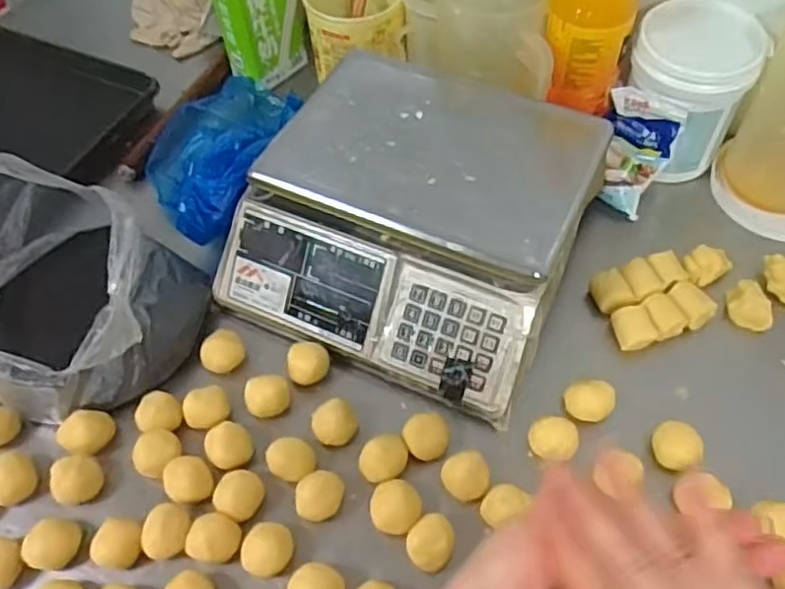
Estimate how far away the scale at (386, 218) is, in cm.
69.5
